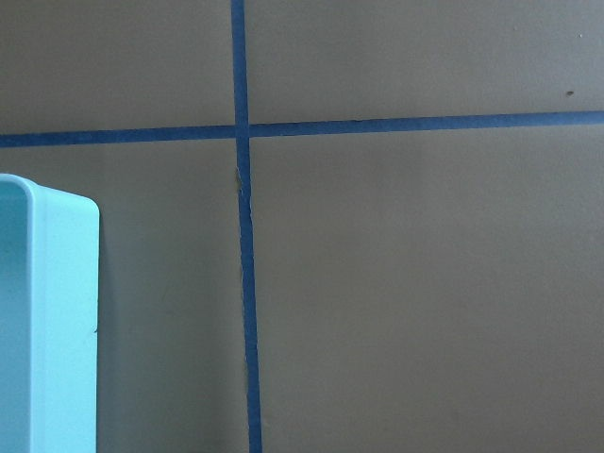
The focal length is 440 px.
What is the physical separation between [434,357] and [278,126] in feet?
0.727

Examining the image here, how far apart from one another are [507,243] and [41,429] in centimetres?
34.2

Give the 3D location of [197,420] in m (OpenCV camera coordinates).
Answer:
(-0.083, 0.155, 0.345)

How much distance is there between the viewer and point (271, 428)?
1.139 feet

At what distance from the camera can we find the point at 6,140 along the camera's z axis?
338mm

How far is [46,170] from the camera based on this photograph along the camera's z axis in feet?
1.111

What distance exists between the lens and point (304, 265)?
34.6cm

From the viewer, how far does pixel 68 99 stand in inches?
13.34

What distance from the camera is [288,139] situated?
344 mm

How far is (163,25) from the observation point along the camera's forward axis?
340 millimetres

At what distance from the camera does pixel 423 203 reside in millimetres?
347

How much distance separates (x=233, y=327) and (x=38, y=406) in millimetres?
141

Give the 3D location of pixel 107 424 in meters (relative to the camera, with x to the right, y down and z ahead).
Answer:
(-0.154, 0.157, 0.343)

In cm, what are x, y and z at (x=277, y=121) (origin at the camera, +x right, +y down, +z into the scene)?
(-2.0, -8.2, 34.3)

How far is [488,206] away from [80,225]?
0.303 metres

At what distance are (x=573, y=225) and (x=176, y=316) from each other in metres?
0.325

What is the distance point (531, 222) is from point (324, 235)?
0.547 feet

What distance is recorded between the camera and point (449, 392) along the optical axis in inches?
13.78
